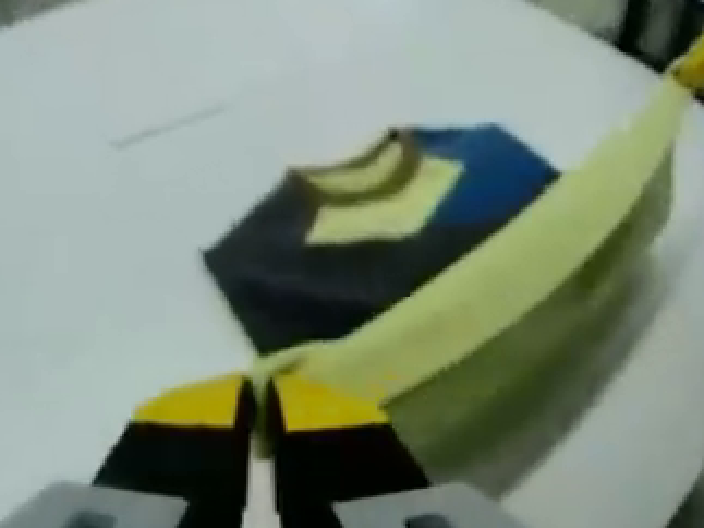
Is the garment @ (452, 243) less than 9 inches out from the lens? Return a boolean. False
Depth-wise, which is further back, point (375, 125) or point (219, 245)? Point (375, 125)
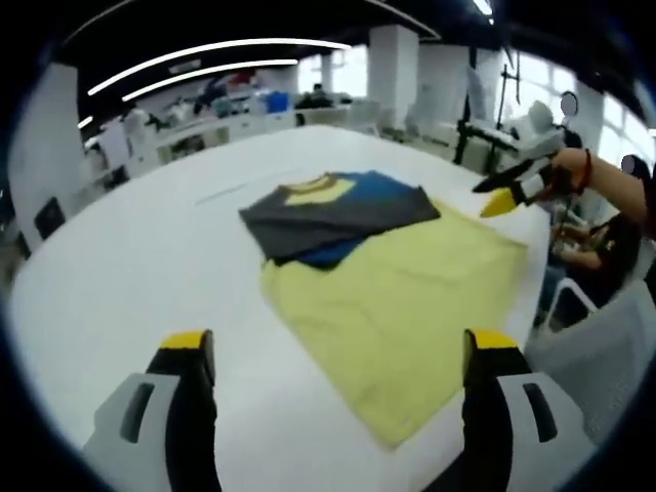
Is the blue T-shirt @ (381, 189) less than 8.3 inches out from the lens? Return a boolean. False
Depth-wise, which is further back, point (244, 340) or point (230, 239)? Point (230, 239)
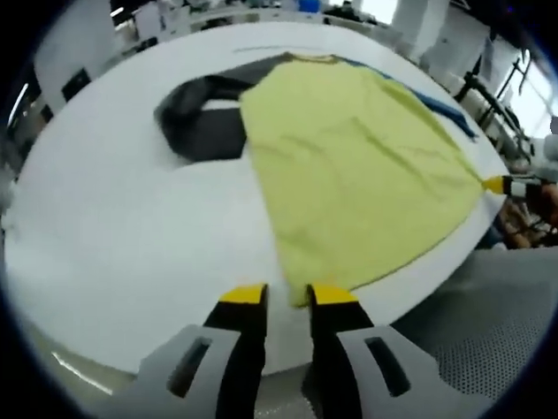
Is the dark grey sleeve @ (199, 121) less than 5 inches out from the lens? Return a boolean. False
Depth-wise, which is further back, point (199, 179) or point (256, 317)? Point (199, 179)
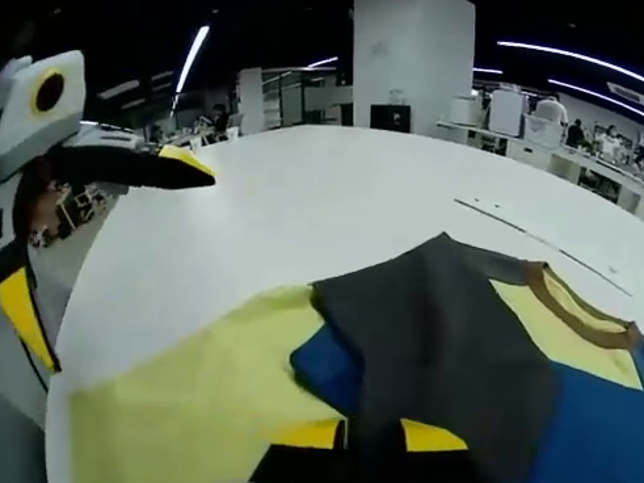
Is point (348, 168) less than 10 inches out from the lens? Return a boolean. False
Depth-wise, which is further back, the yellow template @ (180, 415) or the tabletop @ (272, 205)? The tabletop
